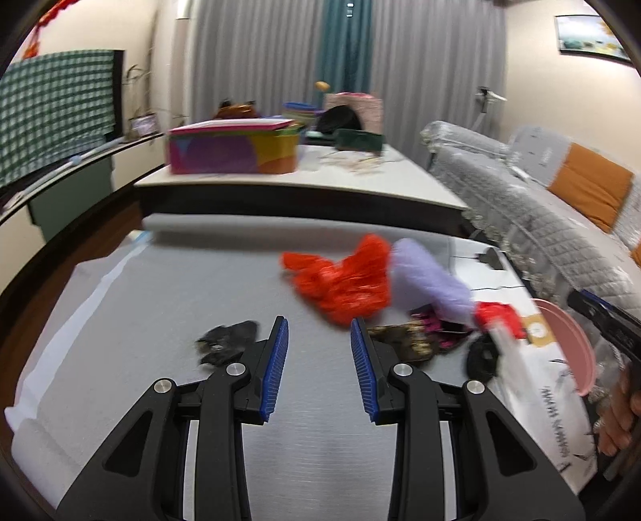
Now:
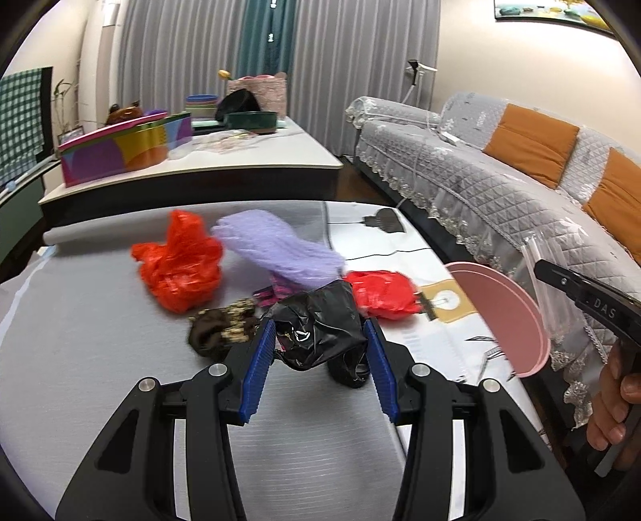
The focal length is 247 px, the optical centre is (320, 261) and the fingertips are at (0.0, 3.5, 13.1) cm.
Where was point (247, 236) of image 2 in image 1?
[420, 264]
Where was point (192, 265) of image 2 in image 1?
[377, 286]
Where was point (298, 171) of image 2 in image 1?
[430, 206]
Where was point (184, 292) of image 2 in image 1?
[365, 309]
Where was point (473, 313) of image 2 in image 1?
[554, 341]
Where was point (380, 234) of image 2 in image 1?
[489, 270]
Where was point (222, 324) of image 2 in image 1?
[399, 339]
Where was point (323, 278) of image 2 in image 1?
[468, 306]
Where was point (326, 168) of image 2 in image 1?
[456, 208]
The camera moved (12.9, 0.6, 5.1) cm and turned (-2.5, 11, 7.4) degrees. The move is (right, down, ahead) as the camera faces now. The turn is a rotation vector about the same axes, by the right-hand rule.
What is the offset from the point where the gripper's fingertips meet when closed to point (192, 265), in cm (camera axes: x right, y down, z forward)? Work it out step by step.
Same point in image 1: (377, 286)
Lens distortion: too large to triangulate
Depth: about 20.7 cm
Right of the camera: about -11.9 cm
Down from the camera: about 0.4 cm
From the fingertips = (right, down, depth) - fingertips = (-11.9, 0.4, 20.7) - (0.0, 3.5, 13.1) = (-11.9, -3.1, 7.6) cm
Between the fingers? no
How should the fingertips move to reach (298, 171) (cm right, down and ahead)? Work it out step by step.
Same point in image 1: (430, 206)
Lens distortion: too large to triangulate
Depth: about 33.3 cm
Right of the camera: about -3.2 cm
Down from the camera: about -12.7 cm
From the fingertips = (right, down, depth) - fingertips = (-3.2, -12.7, 33.3) - (0.0, 3.5, 13.1) = (-3.2, -16.2, 20.2) cm
Between the fingers? no
